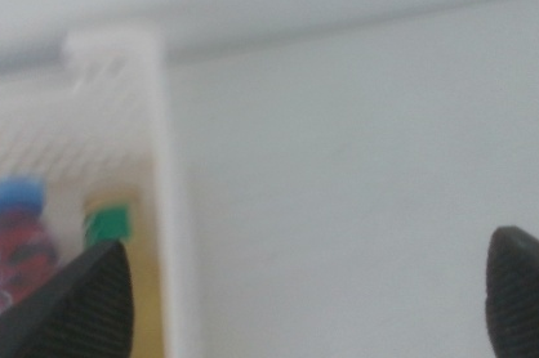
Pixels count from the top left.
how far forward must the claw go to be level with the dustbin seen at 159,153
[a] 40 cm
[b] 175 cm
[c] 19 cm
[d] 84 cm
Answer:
[c]
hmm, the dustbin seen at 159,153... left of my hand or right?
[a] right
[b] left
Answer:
[b]
